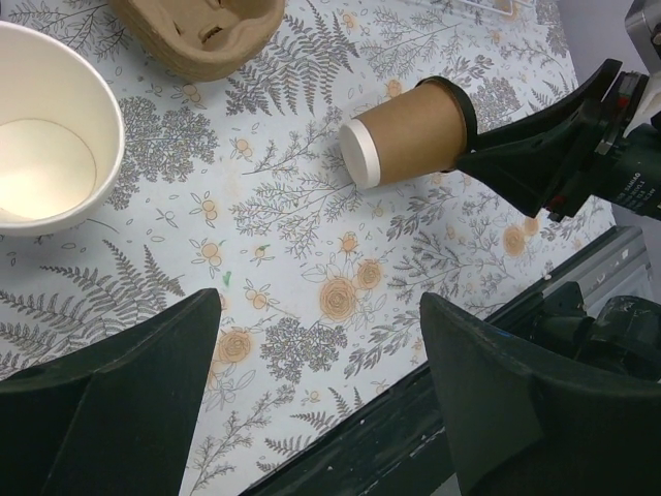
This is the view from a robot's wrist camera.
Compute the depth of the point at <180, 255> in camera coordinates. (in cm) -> 32.2 centimetres.
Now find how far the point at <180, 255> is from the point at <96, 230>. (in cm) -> 6.2 centimetres.
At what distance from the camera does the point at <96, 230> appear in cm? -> 29.5 centimetres.
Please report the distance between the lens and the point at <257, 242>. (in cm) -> 35.2 centimetres.
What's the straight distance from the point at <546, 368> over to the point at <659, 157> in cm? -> 26.7 centimetres.
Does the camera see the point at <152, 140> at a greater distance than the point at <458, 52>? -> Nope.
